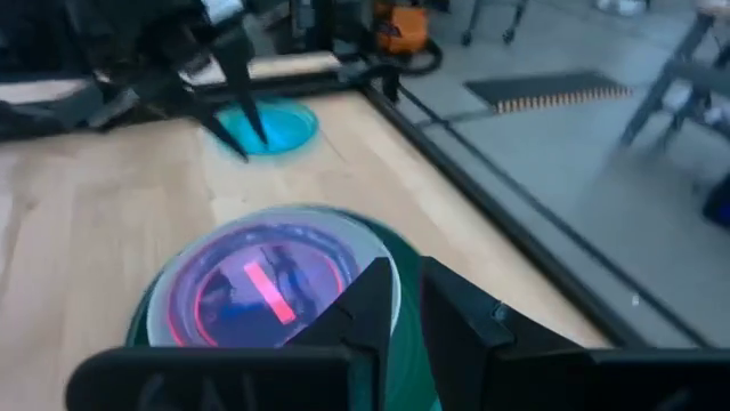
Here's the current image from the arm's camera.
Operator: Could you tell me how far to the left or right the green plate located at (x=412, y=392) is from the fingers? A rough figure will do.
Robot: 2 cm right
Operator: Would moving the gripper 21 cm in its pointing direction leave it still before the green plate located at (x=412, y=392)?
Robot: no
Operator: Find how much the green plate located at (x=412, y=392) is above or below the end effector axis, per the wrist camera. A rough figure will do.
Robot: 16 cm down
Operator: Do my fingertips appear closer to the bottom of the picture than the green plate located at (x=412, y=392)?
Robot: no
